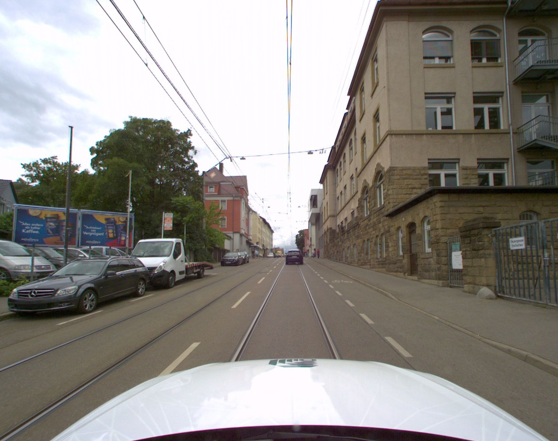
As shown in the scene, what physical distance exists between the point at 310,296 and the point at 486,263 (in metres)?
5.38

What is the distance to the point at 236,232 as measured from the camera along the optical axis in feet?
170

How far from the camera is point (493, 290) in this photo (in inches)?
315

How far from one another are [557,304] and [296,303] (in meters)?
6.48

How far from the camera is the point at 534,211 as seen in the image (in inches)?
428

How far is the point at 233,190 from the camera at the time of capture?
53.9m

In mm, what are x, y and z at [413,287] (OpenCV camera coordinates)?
(5150, 2506, 10702)

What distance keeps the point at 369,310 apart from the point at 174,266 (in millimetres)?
9021

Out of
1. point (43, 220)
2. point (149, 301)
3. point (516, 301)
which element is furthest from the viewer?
point (43, 220)

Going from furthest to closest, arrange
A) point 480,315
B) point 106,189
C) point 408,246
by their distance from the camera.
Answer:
point 106,189 → point 408,246 → point 480,315

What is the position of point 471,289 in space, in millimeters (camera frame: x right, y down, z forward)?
(6020, 2140, 8706)

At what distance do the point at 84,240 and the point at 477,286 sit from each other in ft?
86.2

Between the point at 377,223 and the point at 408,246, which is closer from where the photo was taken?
the point at 408,246

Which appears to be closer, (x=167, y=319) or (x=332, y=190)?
(x=167, y=319)

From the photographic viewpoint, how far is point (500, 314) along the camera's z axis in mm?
6058

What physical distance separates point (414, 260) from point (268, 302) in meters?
8.36

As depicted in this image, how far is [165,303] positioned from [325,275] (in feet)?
36.5

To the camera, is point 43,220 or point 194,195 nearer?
point 43,220

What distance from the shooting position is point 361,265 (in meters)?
22.9

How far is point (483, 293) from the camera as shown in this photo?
25.7 feet

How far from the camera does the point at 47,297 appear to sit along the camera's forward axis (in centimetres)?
718

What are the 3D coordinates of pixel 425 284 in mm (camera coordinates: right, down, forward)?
(5829, 2513, 11141)

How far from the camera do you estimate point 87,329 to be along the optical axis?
5922 millimetres
